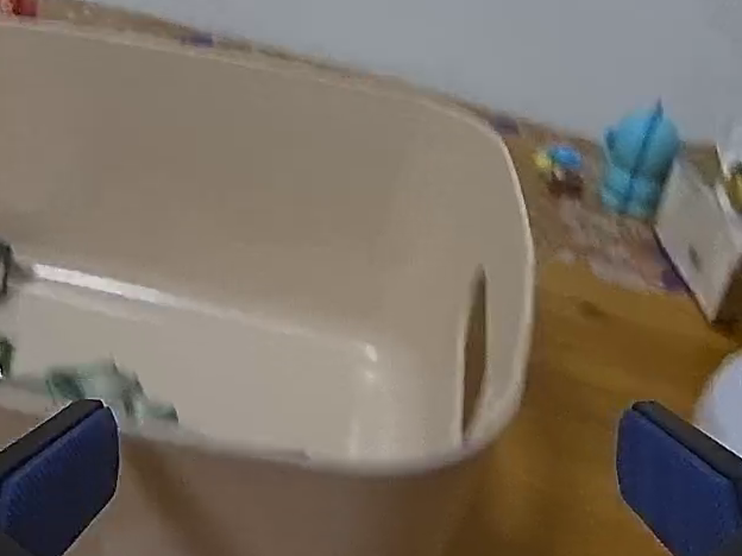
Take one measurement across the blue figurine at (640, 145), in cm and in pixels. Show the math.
Real size ≈ 7.5 cm
Edge pixels: (615, 210), (658, 102)
Size in the image = √((658 − 615)² + (210 − 102)²) = 116 px
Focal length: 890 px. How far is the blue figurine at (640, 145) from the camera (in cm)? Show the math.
Distance = focal length × real size / size in the image = 890 × 7.5 / 116 = 57.5 cm
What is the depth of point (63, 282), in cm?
38.2
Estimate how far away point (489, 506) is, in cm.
32.2
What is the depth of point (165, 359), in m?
0.357
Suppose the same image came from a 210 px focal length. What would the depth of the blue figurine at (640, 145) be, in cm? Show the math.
Distance = focal length × real size / size in the image = 210 × 7.5 / 116 = 13.6 cm
